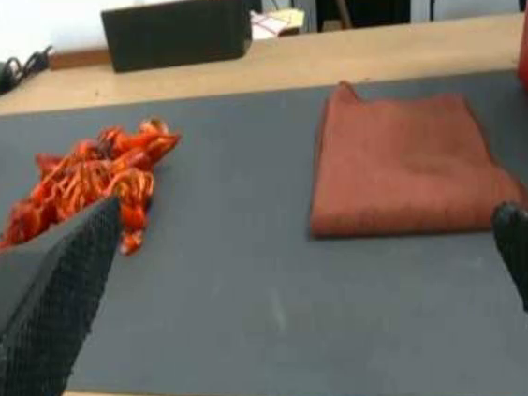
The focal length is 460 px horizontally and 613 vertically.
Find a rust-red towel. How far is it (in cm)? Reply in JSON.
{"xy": [403, 168], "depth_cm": 35.6}
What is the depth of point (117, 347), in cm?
27.6
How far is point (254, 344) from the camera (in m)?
0.263
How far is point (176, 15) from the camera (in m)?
0.743
